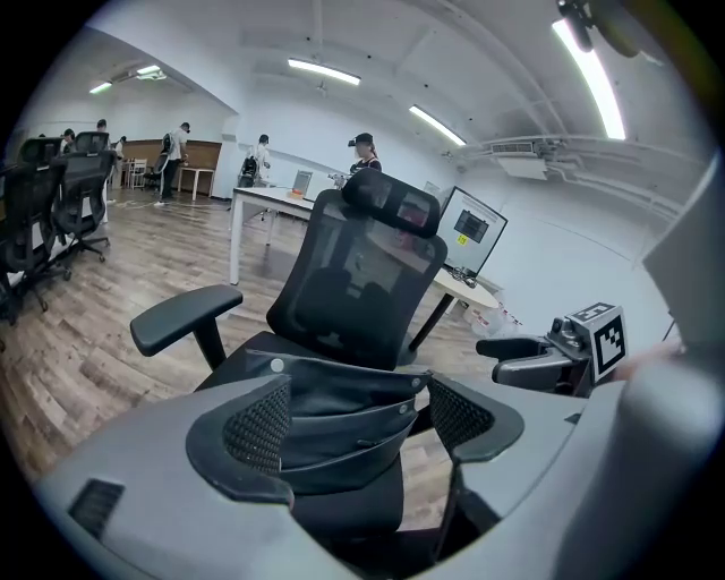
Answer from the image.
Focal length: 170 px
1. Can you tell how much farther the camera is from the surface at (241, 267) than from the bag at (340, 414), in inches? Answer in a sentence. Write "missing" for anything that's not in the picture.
The surface at (241, 267) sits deeper in the scene than the bag at (340, 414), by 49.3 in.
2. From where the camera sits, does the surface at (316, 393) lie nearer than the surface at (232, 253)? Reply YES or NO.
YES.
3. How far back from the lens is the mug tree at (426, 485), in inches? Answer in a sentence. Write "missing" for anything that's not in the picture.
missing
